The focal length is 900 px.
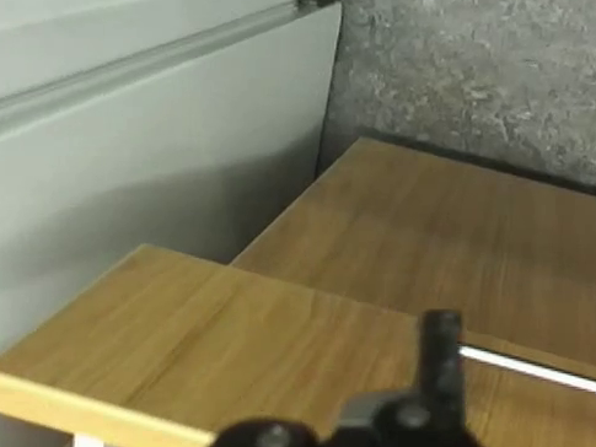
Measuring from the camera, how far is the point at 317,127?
3.823ft

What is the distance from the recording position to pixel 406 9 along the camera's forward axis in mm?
1127

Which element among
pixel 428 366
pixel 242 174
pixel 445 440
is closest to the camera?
pixel 445 440

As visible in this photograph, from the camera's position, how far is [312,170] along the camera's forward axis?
3.907ft

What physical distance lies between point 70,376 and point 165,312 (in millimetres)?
71

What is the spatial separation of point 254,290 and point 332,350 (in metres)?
0.067

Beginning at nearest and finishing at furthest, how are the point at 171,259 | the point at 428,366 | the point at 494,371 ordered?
1. the point at 428,366
2. the point at 494,371
3. the point at 171,259

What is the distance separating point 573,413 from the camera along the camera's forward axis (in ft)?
1.367

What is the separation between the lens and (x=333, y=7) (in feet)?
3.615

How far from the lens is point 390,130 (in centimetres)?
118.1

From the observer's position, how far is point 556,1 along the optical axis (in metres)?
1.064

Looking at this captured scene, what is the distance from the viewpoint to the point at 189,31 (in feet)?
2.320

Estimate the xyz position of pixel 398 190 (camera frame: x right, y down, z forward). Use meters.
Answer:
(0.103, -0.033, 0.913)

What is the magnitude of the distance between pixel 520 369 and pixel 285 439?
0.338 m

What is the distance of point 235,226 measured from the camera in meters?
0.937

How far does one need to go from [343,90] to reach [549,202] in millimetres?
344

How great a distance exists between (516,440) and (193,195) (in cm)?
46.3

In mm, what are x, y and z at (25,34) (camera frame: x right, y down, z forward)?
(-140, -99, 505)

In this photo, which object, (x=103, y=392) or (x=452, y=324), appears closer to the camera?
(x=452, y=324)

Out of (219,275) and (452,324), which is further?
(219,275)

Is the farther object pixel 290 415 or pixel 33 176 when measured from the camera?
pixel 33 176

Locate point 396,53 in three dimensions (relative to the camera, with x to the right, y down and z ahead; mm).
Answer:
(126, -217, 1147)

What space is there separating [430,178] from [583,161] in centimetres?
26.3
